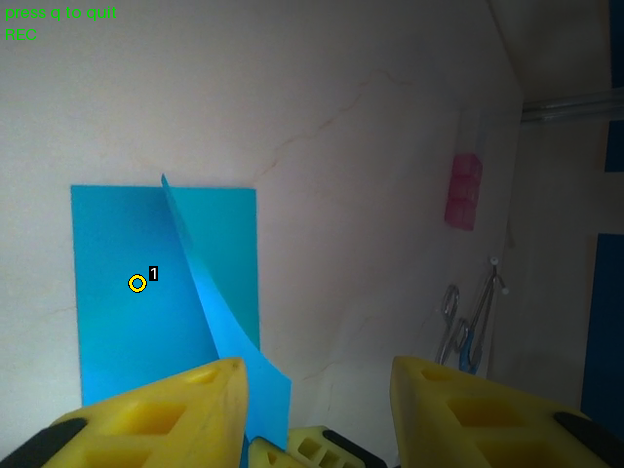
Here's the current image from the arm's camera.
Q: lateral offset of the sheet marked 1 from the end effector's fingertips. 8 cm to the left.
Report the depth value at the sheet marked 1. Approx. 17 cm.
